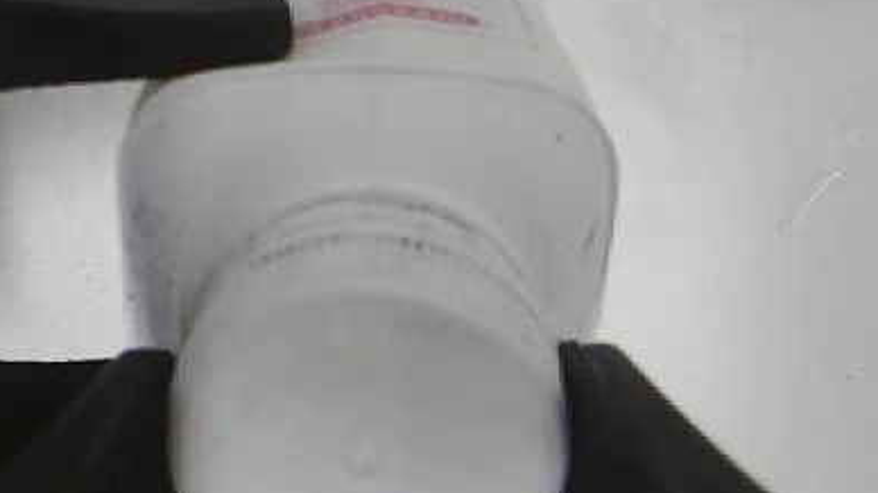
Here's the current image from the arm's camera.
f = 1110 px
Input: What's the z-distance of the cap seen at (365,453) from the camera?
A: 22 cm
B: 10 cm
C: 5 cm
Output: B: 10 cm
